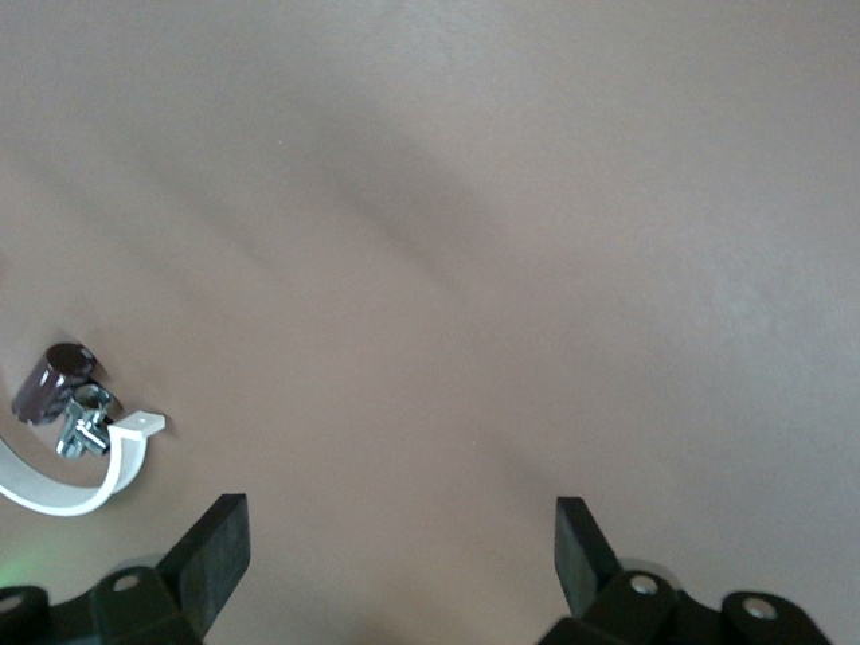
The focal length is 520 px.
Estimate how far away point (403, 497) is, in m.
0.334
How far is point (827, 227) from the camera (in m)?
0.235
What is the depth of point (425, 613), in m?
0.359
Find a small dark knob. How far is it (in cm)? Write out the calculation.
Location: (53, 375)
Edges: (20, 421), (85, 347)
Span in pixels = √((85 − 20)² + (421 − 347)²) = 98 px
Physical span ≈ 6.6 cm
Depth = focal length × physical span / span in pixels = 520 × 6.6 / 98 = 35.0 cm
